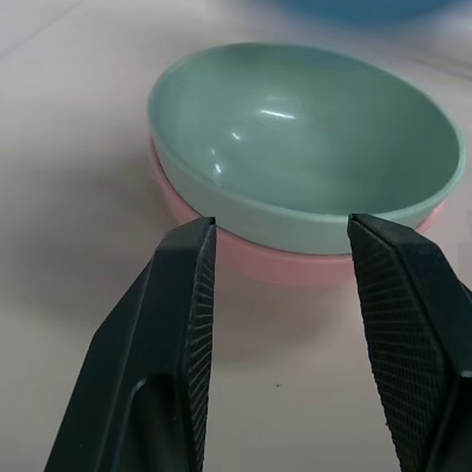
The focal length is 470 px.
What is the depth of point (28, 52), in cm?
33.6
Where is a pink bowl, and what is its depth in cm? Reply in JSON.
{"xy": [264, 261], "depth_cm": 17.1}
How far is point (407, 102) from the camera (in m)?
0.231
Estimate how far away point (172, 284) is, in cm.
7.0
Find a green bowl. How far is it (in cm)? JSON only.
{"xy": [300, 142], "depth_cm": 25.7}
